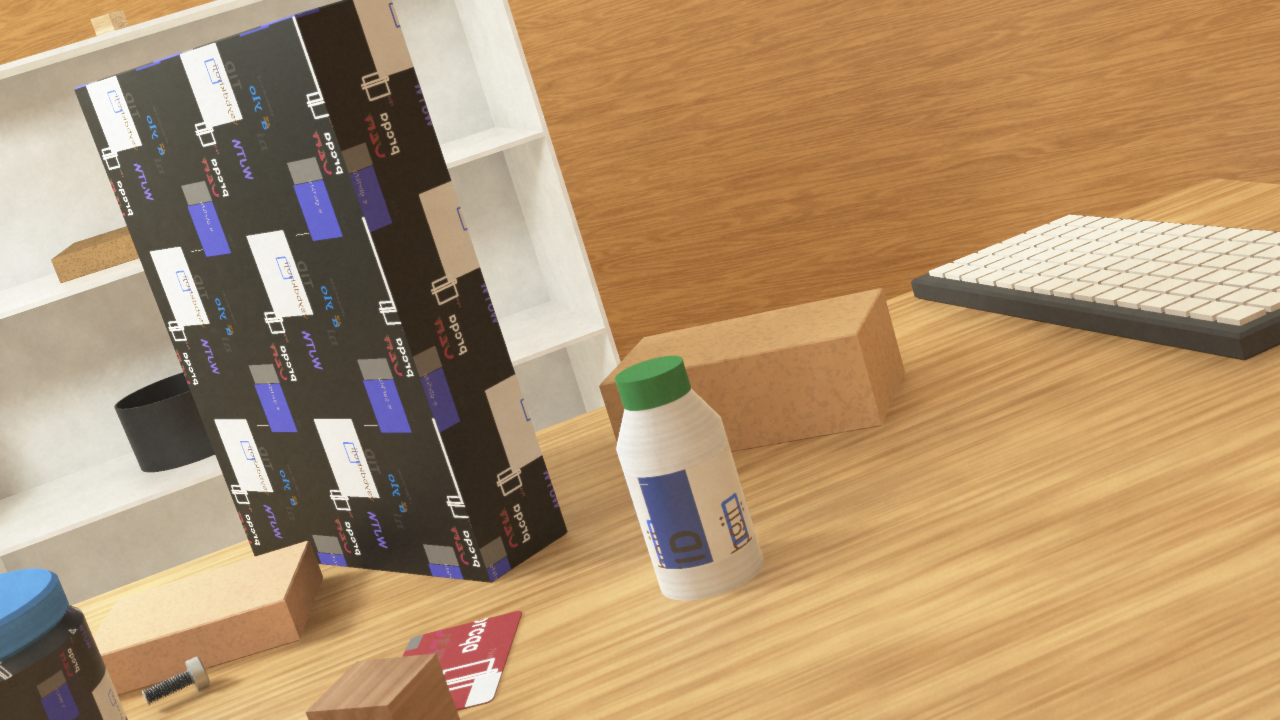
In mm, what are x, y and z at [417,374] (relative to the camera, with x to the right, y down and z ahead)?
(-104, 7, 742)

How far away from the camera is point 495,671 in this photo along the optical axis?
66.7 cm

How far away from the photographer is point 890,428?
811mm

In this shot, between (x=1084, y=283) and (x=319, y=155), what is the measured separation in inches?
16.99

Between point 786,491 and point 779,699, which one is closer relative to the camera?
point 779,699

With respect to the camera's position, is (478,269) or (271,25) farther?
(478,269)

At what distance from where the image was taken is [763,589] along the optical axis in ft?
2.19

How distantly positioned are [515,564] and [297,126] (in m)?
0.23

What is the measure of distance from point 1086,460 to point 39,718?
1.449ft

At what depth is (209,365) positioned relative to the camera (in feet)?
2.85

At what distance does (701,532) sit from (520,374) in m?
1.85

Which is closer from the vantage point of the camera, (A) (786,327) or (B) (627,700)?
(B) (627,700)

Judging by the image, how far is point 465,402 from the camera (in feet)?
2.49

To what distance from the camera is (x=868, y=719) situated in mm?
540

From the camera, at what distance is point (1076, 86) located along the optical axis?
331.1cm

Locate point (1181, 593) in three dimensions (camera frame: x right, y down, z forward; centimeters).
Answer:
(19.0, 8.2, 55.9)

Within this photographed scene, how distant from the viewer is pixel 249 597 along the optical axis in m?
0.78
